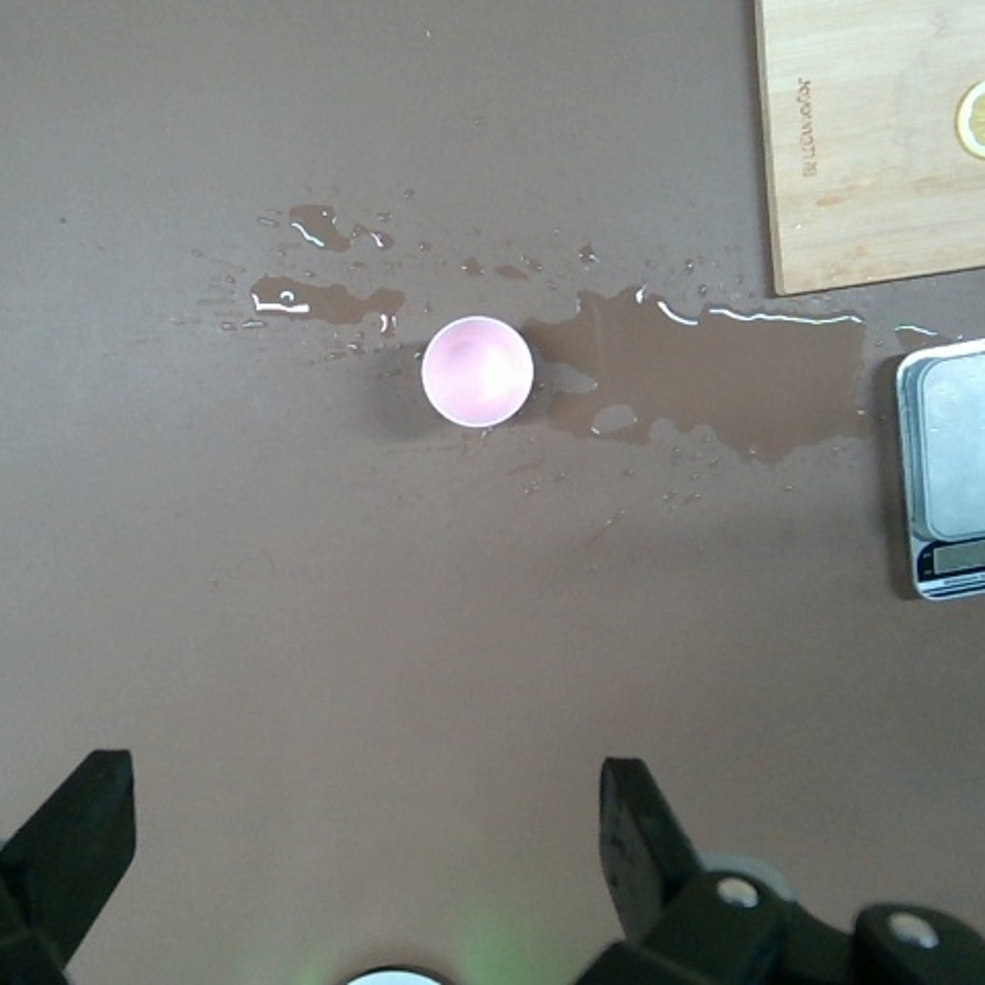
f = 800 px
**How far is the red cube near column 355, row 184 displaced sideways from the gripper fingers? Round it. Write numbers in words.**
Red cube not found

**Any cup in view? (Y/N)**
Y

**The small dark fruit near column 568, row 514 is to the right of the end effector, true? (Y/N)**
Not in frame

